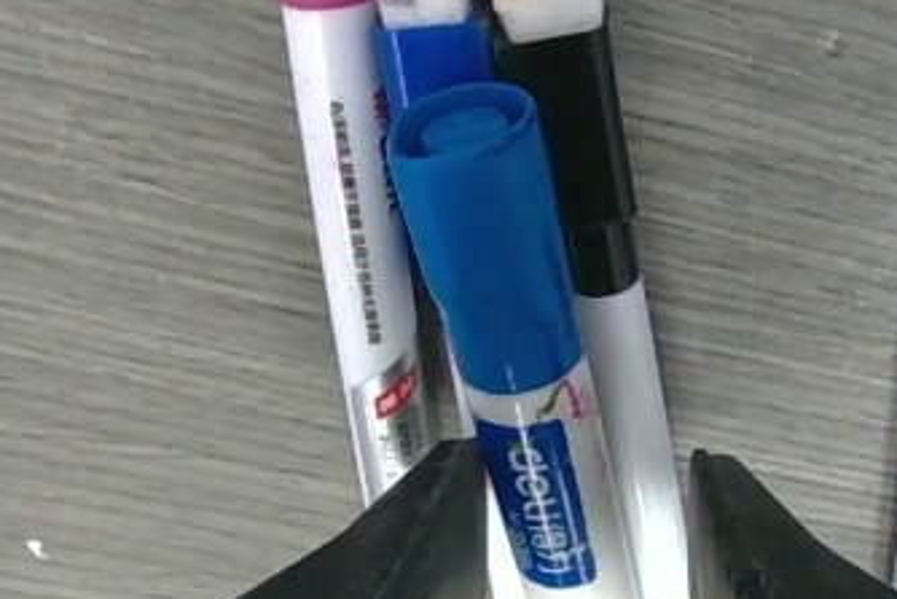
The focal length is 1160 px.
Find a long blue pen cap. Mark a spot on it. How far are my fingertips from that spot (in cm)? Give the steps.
Where the fingertips would meet: at (581, 480), depth ~ 14.9 cm
Long blue pen cap: at (463, 138), depth ~ 11.5 cm
Forward = object depth - fingertip depth = 11.5 - 14.9 = -3.4 cm
Right of the fingertips ~ -1.1 cm
Down from the fingertips ~ -3.8 cm
Distance = sqrt(forward**2 + right**2 + down**2) = sqrt((-3.4)**2 + (-1.1)**2 + (-3.8)**2) = 5.2 cm
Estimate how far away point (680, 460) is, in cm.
16.6
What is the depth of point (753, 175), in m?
0.143
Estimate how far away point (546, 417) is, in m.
0.132
